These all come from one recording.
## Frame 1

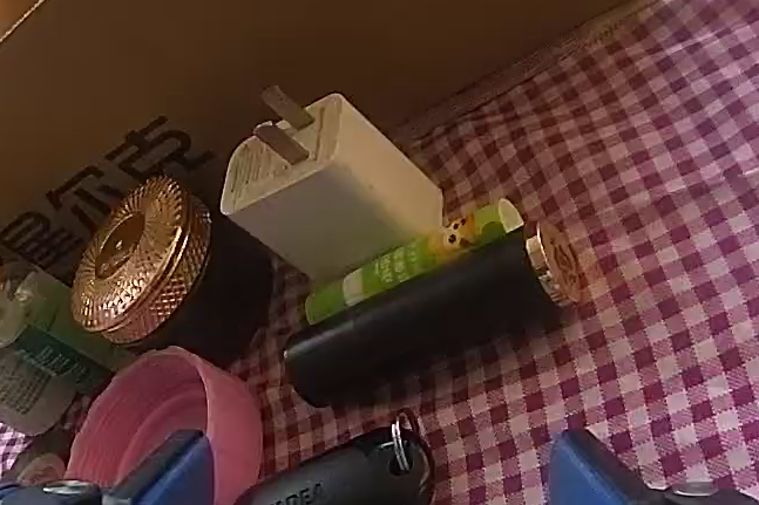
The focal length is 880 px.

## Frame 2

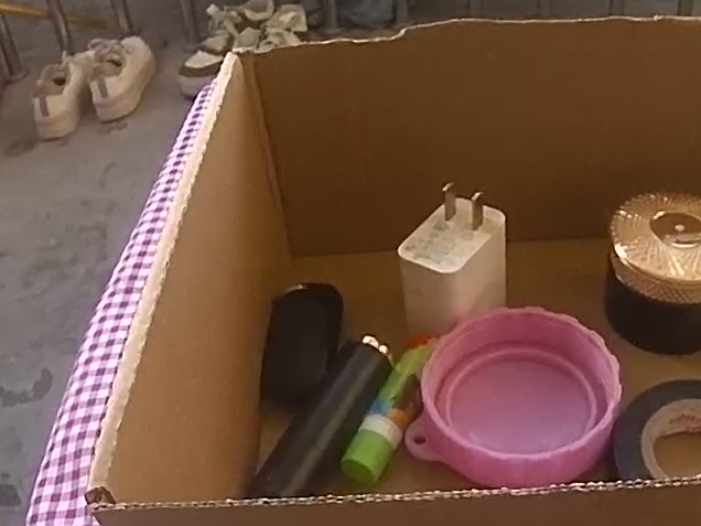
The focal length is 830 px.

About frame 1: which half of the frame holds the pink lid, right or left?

left

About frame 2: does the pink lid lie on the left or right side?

right

